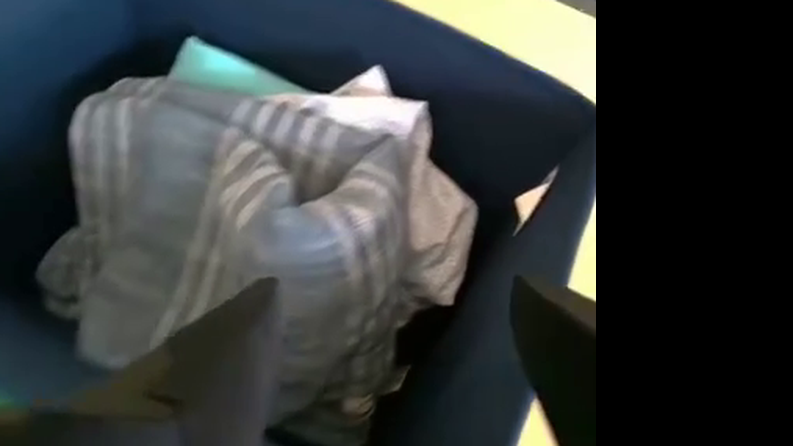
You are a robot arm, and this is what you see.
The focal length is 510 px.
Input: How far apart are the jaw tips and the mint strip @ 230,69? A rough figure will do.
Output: 322 mm
